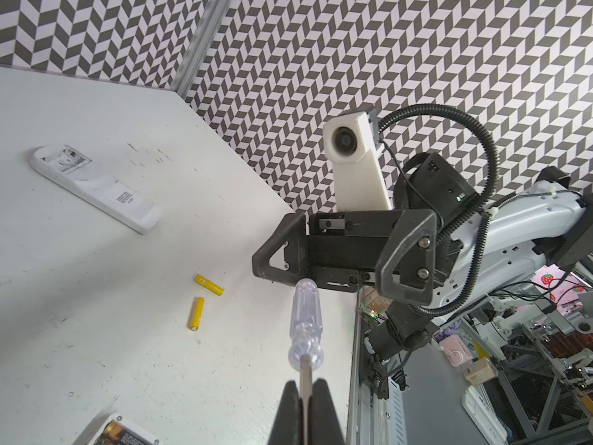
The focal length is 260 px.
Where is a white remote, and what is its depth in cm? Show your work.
Pixel: (58, 162)
Edges: (86, 201), (104, 172)
Size in pixels = sqrt((104 - 86)**2 + (201 - 172)**2) = 34 px
True size ~ 4.6 cm
Depth = focal length * true size / size in pixels = 260 * 4.6 / 34 = 35.2 cm
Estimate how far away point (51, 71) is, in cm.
45.7
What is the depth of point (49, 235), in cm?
28.5
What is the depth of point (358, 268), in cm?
23.0
